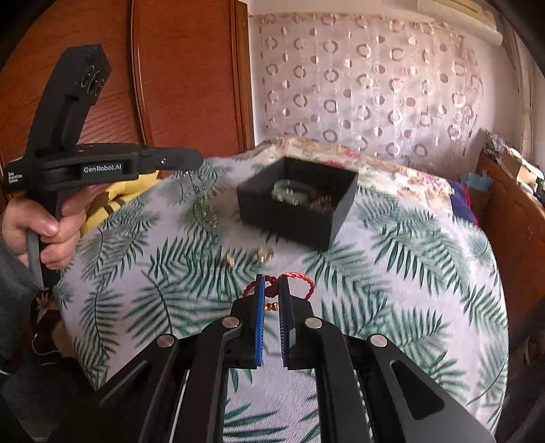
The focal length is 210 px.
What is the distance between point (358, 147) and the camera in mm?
1861

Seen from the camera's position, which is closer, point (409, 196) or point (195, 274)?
point (195, 274)

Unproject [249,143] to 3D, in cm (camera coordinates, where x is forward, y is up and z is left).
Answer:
(149.3, 65.6, 16.8)

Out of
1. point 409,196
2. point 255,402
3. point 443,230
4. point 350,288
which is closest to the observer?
point 255,402

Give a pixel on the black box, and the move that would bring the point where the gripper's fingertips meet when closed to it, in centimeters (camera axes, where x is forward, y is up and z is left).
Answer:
(296,211), offset (9.7, 5.6, -2.6)

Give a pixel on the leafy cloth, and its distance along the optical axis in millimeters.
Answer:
[392,273], 208 millimeters

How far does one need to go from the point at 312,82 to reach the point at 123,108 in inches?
68.75

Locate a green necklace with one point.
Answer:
[202,204]

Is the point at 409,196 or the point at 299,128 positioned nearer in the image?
the point at 409,196

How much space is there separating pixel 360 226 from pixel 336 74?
1978 mm

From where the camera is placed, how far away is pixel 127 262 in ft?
0.792

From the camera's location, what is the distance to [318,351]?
0.212 feet

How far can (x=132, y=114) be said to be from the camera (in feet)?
2.224

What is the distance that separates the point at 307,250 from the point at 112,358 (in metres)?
0.254

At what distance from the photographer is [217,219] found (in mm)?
305

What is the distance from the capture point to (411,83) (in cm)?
119.9

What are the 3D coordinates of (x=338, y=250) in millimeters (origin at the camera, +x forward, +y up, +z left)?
(241, -25, -80)

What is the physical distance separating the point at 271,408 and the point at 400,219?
0.986 ft

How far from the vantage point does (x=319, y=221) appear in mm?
217

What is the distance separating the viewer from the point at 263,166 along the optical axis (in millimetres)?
451
